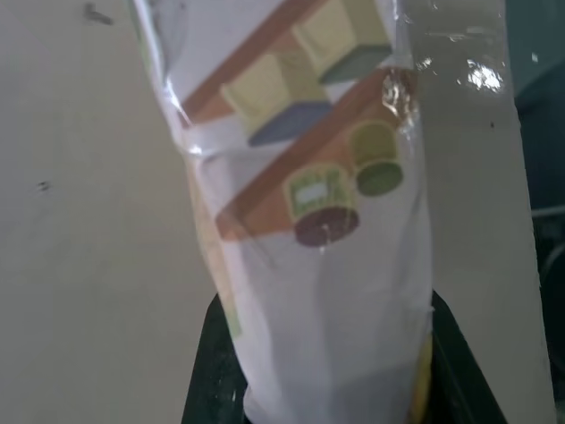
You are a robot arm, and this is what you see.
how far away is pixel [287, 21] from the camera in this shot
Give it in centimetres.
It's 6.0 centimetres away.
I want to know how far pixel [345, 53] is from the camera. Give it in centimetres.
6.0 centimetres.
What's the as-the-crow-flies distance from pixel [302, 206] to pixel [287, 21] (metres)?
I'd say 0.032 metres.
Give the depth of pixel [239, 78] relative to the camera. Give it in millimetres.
Its depth is about 61 millimetres.
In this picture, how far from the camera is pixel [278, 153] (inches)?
2.5 inches or so.
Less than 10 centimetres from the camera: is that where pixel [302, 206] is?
Yes.
